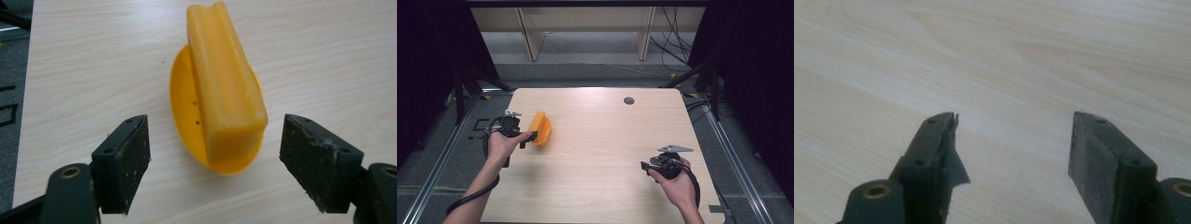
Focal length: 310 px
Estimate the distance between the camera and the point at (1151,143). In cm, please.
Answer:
It's 15.8 centimeters away.
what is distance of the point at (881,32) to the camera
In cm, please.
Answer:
It's 23.0 centimeters away.
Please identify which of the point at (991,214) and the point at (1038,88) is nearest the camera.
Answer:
The point at (991,214) is in front.
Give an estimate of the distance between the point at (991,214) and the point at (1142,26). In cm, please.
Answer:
14.2 centimeters
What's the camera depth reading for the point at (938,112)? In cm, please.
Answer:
About 18.9 centimeters.
